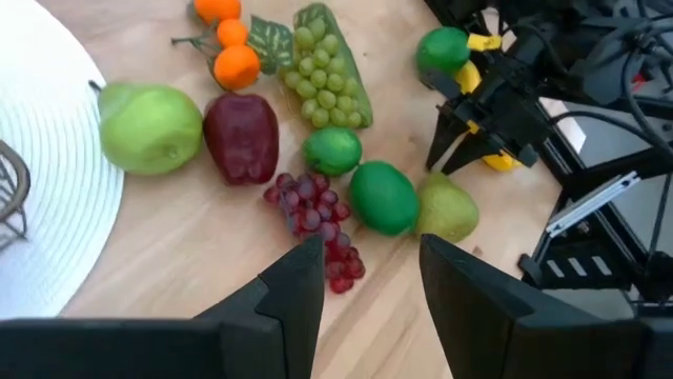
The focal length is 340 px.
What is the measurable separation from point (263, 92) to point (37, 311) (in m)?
0.266

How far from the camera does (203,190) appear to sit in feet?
1.026

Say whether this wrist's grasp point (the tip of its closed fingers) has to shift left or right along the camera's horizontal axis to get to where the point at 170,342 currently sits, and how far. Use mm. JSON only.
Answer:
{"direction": "left", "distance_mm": 28}

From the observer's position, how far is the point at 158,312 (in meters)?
0.270

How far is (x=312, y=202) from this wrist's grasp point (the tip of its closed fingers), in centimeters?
22.0

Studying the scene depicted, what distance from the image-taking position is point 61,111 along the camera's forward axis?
27.4cm

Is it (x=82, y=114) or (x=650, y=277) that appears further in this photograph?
(x=650, y=277)

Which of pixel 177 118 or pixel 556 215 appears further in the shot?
pixel 556 215

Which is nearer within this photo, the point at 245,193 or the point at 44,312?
the point at 44,312

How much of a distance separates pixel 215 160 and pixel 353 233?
0.165 meters

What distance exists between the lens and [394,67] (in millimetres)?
480

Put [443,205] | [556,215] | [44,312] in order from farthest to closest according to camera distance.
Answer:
1. [556,215]
2. [443,205]
3. [44,312]

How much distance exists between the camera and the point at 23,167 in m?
0.155

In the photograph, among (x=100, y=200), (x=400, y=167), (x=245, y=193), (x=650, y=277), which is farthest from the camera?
(x=650, y=277)

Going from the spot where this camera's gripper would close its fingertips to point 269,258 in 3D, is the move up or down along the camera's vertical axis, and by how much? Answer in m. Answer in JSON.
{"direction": "down", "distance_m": 0.044}

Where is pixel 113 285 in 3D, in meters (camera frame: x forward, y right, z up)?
(0.260, -0.175, -0.072)

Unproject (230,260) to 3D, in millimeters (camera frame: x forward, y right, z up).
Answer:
(307, -98, -61)

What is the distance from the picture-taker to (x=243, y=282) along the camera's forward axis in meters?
0.307

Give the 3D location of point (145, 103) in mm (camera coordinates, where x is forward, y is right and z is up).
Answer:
(247, -142, 65)

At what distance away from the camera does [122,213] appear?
27.7cm

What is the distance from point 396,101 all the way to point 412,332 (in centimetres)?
29.2

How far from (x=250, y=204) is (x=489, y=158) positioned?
0.359 m

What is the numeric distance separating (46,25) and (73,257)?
19.9 cm

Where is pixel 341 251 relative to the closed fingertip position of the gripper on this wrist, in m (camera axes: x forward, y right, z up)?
(0.205, -0.008, -0.035)

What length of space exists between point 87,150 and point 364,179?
0.240m

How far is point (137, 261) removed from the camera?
10.73 inches

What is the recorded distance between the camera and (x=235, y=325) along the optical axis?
1.64 inches
